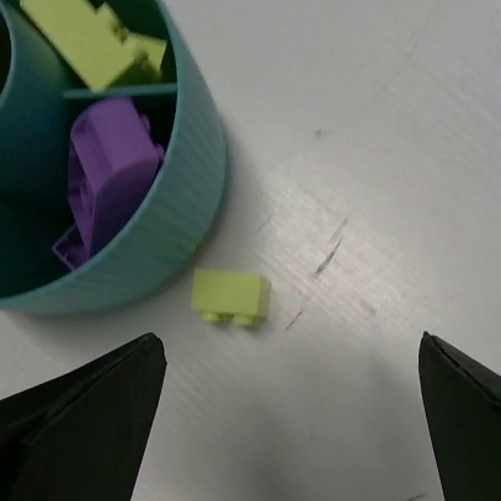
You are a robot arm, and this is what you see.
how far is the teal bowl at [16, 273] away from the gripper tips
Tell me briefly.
The gap between the jaw tips and the teal bowl at [16, 273] is about 11.6 cm.

